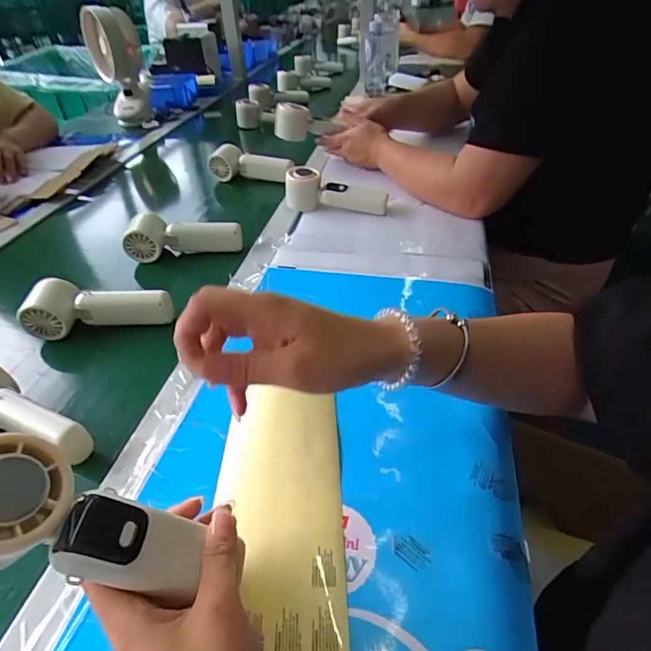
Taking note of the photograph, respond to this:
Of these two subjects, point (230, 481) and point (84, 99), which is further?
point (84, 99)

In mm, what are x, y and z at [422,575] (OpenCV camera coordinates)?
(65, 169, 301)

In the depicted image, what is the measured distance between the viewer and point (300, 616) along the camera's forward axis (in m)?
0.283

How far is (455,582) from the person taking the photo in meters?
0.297

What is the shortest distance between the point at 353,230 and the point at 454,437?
387mm

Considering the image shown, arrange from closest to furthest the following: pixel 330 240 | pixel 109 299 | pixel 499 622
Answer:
pixel 499 622 < pixel 109 299 < pixel 330 240

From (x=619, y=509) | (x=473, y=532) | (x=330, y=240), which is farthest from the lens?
(x=619, y=509)

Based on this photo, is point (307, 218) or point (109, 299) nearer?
point (109, 299)

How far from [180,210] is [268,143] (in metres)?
0.394

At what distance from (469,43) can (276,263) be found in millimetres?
1836

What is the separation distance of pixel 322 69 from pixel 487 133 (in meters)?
1.033

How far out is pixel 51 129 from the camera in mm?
1155

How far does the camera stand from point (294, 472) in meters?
0.359

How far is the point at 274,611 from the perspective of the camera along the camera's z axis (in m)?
0.286

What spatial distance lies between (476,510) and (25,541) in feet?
0.938

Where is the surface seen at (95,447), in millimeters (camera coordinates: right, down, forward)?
(-214, 114, 415)

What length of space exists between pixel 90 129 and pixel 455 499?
1.343 metres

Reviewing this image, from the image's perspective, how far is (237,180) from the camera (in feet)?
2.891

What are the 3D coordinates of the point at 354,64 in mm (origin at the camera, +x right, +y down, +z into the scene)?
(135, -1218, 2082)

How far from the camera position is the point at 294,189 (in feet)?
2.326

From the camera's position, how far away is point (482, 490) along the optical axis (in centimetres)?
34.7

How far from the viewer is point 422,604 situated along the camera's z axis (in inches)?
11.33

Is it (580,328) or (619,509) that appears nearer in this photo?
(580,328)
